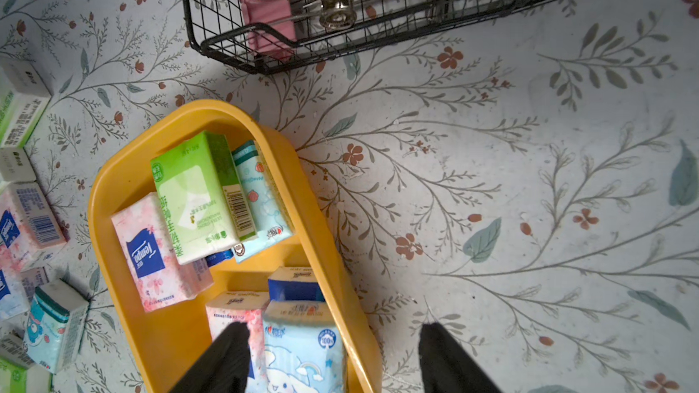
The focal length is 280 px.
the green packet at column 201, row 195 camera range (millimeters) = 188
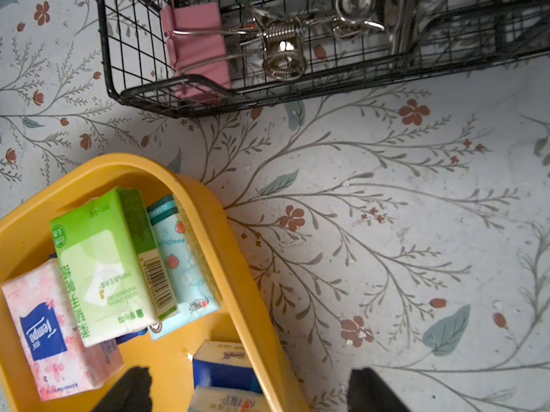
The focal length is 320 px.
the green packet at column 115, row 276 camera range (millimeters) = 180
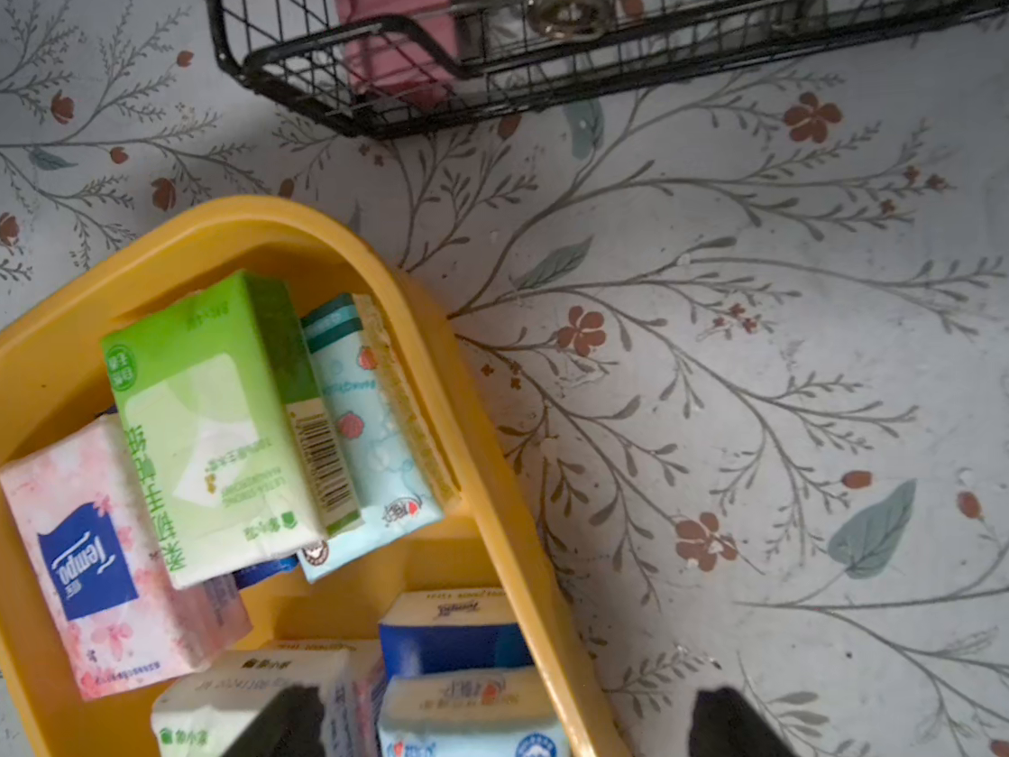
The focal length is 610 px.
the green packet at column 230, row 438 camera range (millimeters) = 170
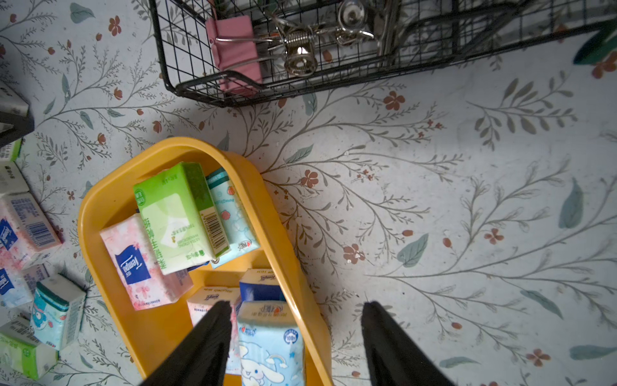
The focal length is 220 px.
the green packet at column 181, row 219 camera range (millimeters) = 167
